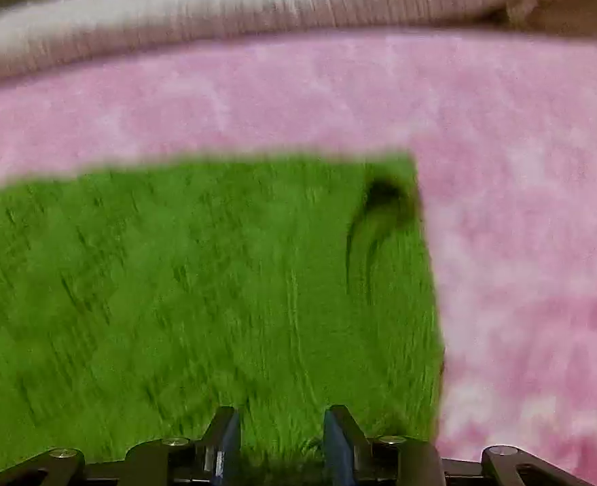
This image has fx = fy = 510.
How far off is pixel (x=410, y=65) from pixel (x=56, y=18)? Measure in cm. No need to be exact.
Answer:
~66 cm
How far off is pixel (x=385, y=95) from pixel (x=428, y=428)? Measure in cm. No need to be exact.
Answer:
~42 cm
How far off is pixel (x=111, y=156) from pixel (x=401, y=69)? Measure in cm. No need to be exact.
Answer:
~36 cm
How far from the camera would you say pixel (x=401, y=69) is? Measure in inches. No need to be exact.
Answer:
Approximately 24 in.
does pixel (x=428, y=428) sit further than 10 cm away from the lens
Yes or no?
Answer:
yes
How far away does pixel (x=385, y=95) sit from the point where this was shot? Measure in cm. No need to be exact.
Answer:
53 cm.
